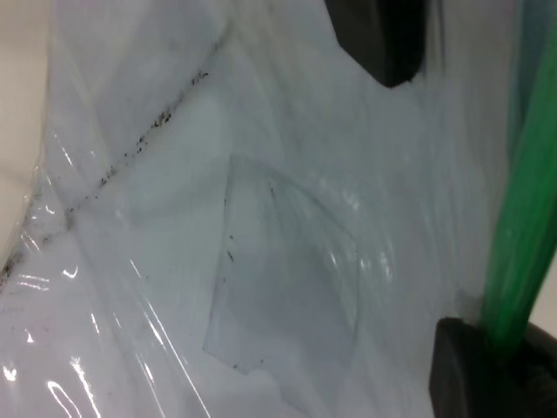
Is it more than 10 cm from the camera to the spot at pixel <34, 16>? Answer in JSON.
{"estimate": true}
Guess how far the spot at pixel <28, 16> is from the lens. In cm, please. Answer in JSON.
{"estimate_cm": 28.6}
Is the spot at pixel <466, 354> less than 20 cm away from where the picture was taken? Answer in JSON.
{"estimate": true}
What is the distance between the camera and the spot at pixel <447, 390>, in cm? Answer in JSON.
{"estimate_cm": 10.8}
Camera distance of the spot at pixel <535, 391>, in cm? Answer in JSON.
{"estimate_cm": 11.0}
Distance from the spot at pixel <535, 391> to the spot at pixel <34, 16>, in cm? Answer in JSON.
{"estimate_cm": 29.0}
